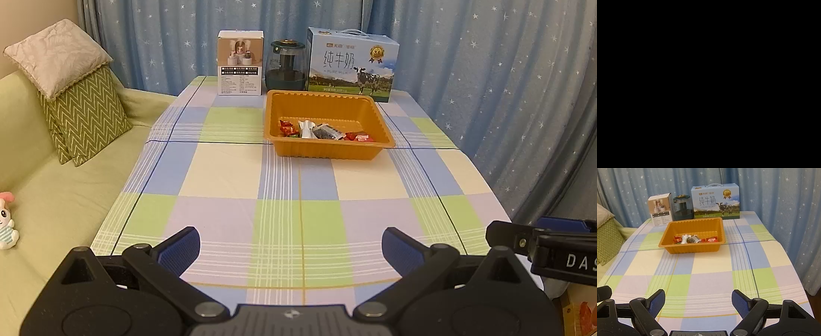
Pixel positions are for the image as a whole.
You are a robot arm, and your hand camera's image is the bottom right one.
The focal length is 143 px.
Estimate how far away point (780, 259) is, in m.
0.501
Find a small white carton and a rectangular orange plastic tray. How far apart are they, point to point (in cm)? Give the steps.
Small white carton: pixel (660, 212), depth ~ 82.8 cm
Rectangular orange plastic tray: pixel (692, 248), depth ~ 58.1 cm
Gap in the image plane ~ 32.0 cm
Depth gap = 82.8 - 58.1 = 24.7 cm
Straight-line distance = sqrt(gap in the image plane**2 + depth gap**2) = sqrt(32.0**2 + 24.7**2) = 40.4 cm
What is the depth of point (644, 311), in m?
0.074
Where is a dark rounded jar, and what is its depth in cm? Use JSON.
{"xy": [683, 210], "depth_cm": 83.5}
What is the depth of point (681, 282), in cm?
48.9
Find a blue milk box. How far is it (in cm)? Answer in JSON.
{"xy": [715, 202], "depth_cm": 77.9}
